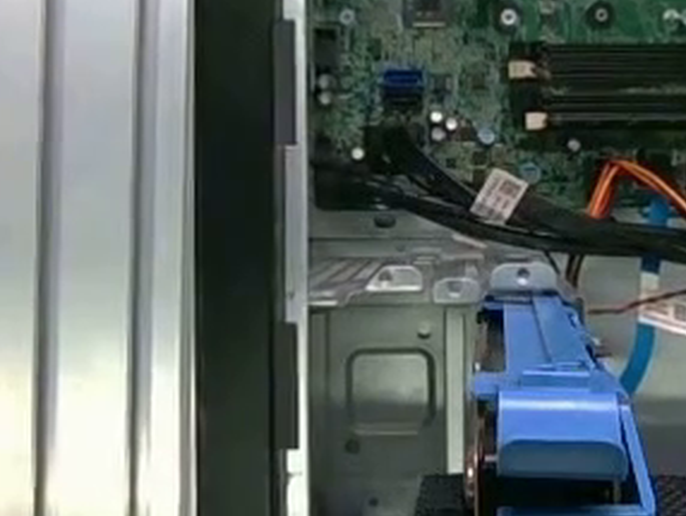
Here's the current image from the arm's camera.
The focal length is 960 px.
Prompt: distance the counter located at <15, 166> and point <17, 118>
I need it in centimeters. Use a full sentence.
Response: As the crow flies, the counter located at <15, 166> to point <17, 118> is 2.1cm.

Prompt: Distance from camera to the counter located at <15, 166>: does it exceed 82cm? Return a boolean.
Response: False

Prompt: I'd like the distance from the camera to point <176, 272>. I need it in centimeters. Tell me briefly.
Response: Point <176, 272> is at a depth of 42.9cm.

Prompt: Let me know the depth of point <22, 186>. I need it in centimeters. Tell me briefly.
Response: Point <22, 186> sits 43.5cm from the camera.

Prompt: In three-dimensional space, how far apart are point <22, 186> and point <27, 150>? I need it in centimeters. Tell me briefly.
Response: Measured in 3D, the distance from point <22, 186> to point <27, 150> is 1.6cm.

